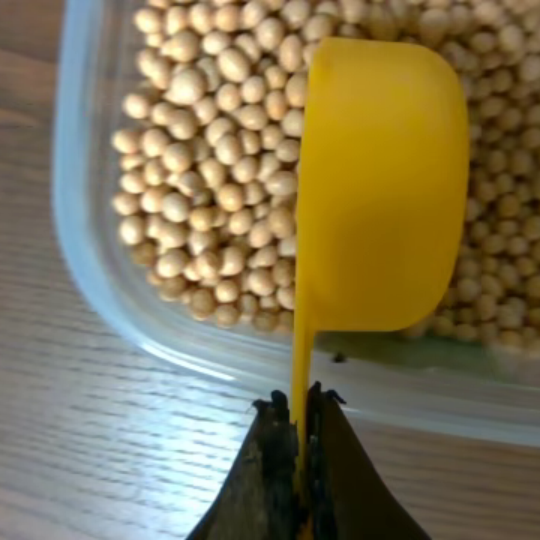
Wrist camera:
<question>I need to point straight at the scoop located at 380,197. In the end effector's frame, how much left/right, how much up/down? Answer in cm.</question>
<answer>It's 1.9 centimetres right and 4.4 centimetres up.</answer>
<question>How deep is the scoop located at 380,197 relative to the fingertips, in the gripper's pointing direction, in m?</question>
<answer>0.020 metres forward.</answer>
